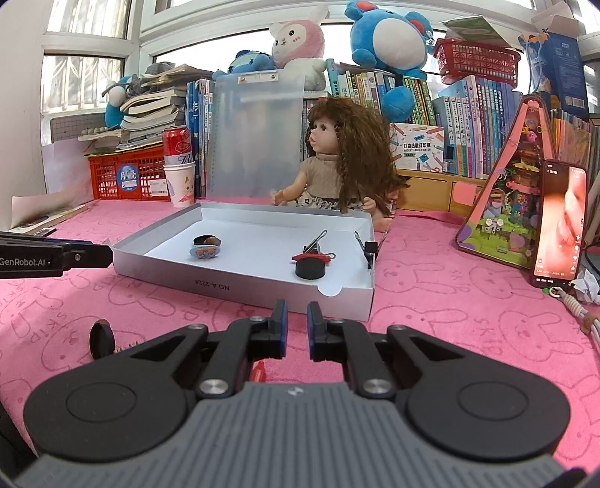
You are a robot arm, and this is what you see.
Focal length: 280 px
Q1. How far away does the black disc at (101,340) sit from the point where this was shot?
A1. Its depth is about 0.172 metres.

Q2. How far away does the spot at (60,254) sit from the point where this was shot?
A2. Its depth is about 0.129 metres.

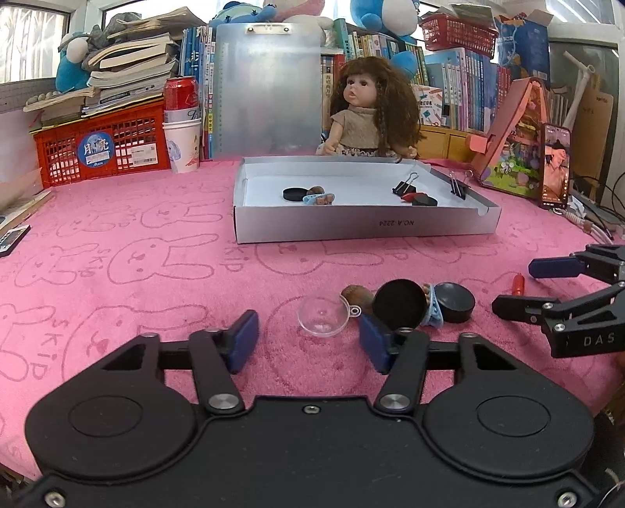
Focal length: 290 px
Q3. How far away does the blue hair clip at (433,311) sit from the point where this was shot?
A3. Its depth is about 0.172 metres.

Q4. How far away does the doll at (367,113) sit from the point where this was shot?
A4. Its depth is about 0.503 metres.

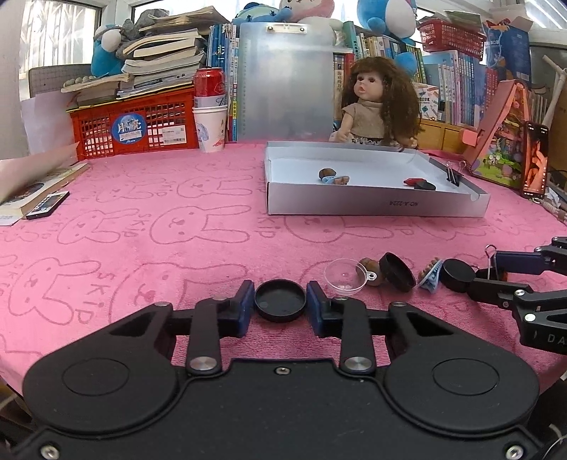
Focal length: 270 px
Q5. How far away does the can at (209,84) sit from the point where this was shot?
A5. Its depth is about 0.462 metres.

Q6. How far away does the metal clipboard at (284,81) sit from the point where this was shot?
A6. Its depth is about 0.562 metres.

